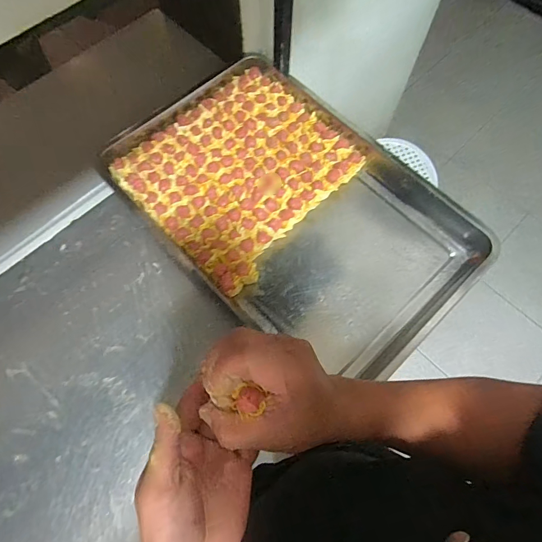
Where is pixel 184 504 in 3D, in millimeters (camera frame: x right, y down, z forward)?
(-62, 168, 263)

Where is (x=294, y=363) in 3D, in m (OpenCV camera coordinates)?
(0.018, 0.068, 0.268)

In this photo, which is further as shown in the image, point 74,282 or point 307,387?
point 74,282

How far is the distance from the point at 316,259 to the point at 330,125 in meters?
0.253

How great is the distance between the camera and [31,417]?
51.7 cm

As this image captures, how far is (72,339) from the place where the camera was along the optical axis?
55.9 centimetres

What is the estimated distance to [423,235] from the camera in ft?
2.028

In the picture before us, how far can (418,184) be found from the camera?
24.22 inches

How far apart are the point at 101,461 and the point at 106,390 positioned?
9.2 centimetres

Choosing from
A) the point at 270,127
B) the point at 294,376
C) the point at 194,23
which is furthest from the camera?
the point at 194,23

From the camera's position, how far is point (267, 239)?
1.929 ft

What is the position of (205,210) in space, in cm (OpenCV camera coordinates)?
(-11.0, -10.0, 60.6)

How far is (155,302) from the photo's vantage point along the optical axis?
0.581 metres

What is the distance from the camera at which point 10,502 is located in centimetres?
47.7

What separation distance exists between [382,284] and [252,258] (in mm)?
216

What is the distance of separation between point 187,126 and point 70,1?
246mm

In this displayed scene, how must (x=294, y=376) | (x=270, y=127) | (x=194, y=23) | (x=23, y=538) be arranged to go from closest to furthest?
(x=294, y=376)
(x=23, y=538)
(x=270, y=127)
(x=194, y=23)

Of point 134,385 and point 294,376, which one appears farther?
point 134,385

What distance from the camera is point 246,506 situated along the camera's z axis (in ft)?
0.987

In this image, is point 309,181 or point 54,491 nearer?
point 54,491

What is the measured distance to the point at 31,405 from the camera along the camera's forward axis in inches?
20.55

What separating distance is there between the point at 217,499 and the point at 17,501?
14.26 inches

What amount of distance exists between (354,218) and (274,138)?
0.204 m
